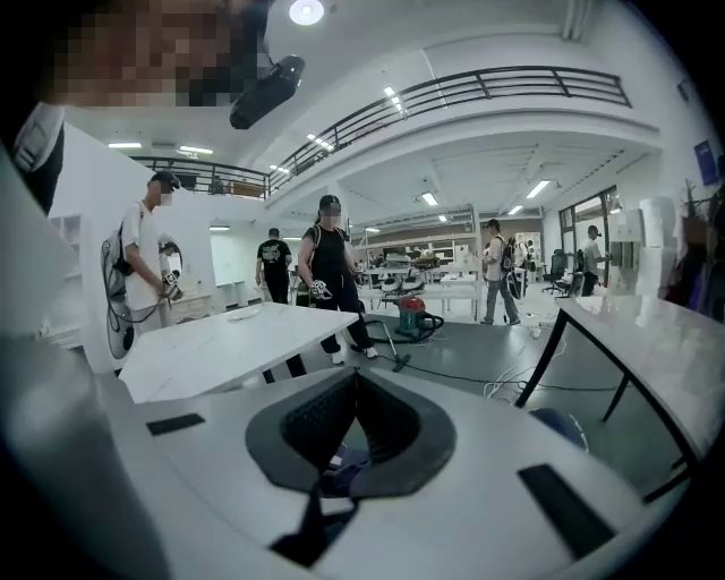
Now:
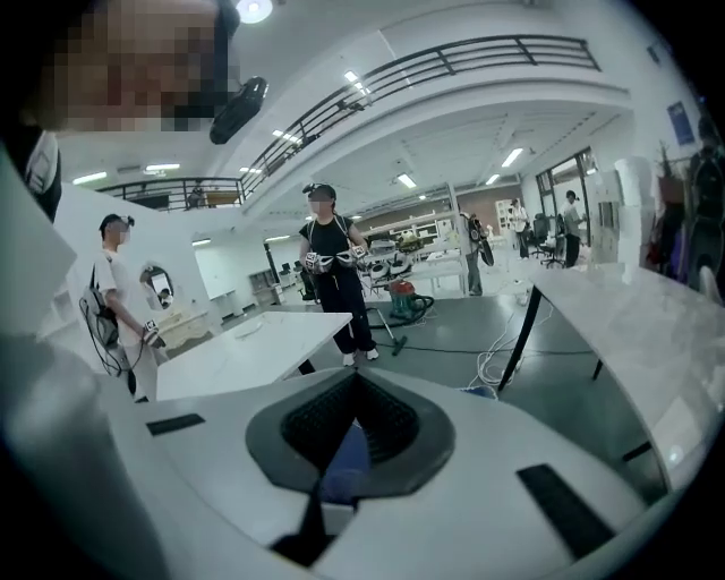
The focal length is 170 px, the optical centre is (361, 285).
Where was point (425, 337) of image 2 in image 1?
[430, 358]
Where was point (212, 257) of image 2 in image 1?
[227, 245]
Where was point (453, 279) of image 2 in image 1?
[465, 303]
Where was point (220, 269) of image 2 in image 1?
[233, 258]
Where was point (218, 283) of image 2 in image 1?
[228, 271]
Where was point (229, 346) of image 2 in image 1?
[220, 325]
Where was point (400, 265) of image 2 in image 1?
[413, 281]
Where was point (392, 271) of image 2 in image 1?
[404, 286]
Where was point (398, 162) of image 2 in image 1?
[424, 180]
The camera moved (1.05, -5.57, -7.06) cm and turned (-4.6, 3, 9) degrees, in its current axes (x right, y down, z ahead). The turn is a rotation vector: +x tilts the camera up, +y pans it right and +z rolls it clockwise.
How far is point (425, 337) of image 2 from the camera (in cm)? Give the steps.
Same point in image 1: (430, 358)
Lens distortion: small
With the camera's turn undone = (430, 358) rotated by (4.6, -3, -9) degrees = (427, 331)
Parallax in y = 331 - 337 = -6 px, too small to triangulate
Depth: about 161.4 cm
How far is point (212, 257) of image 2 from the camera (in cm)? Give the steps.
Same point in image 1: (227, 245)
Lens distortion: too large to triangulate
Depth: about 399.9 cm
